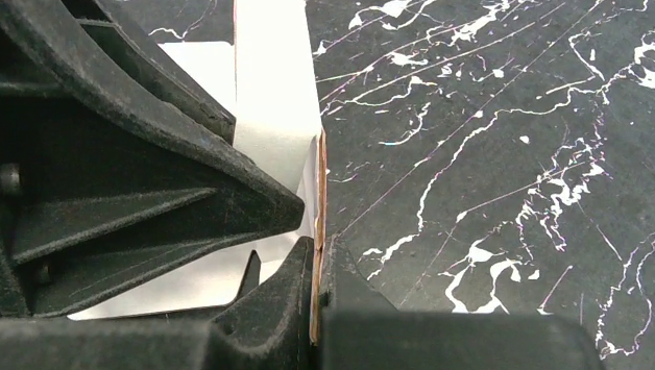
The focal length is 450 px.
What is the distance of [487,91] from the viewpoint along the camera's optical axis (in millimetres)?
247

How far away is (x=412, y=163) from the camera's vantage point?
8.58 inches

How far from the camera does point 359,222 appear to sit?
0.199 m

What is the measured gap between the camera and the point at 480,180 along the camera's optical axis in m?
0.213

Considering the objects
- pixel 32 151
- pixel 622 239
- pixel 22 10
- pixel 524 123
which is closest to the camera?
pixel 22 10

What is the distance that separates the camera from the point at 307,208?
5.34 inches

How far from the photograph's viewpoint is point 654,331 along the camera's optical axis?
17.3 centimetres

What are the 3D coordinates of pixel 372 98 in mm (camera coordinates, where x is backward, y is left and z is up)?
(-242, -24, 46)

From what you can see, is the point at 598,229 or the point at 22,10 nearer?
the point at 22,10

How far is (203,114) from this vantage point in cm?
12.6

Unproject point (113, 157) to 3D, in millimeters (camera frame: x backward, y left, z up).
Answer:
(-98, 46, 6)

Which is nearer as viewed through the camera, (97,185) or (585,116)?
(97,185)

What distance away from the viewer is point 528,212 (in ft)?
0.668

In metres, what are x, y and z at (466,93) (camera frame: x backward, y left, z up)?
(-0.245, -0.076, 0.050)

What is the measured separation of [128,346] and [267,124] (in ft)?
0.312

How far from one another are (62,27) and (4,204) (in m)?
0.038

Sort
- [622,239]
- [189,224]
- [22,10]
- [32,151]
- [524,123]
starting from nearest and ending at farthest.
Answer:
[22,10] → [32,151] → [189,224] → [622,239] → [524,123]

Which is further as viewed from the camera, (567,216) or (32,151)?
(567,216)

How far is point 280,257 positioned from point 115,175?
9.6 centimetres

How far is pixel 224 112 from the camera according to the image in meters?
0.132

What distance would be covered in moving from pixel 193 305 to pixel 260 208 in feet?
0.231

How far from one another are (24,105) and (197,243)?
0.059 meters

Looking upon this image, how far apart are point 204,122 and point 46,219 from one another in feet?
0.149
